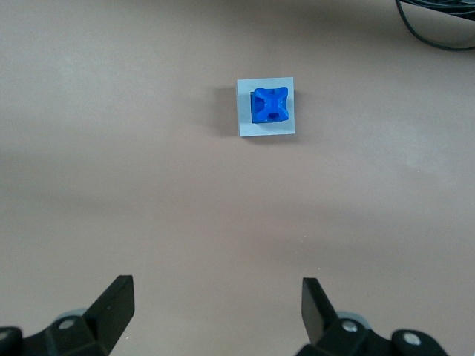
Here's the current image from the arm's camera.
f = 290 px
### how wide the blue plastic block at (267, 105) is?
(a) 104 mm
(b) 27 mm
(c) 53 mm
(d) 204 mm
(c)

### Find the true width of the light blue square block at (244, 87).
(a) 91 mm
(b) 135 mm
(a)

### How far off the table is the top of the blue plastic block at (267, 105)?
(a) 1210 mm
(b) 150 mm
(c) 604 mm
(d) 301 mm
(b)

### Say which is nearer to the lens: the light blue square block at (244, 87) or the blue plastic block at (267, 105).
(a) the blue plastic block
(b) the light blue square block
(a)

